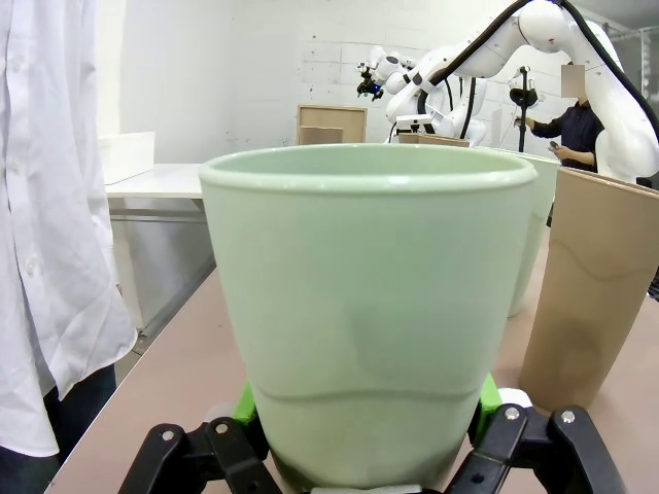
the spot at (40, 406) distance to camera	24 cm
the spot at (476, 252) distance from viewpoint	6 cm
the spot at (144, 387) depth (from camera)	23 cm
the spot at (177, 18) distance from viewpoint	180 cm
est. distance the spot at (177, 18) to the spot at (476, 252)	243 cm
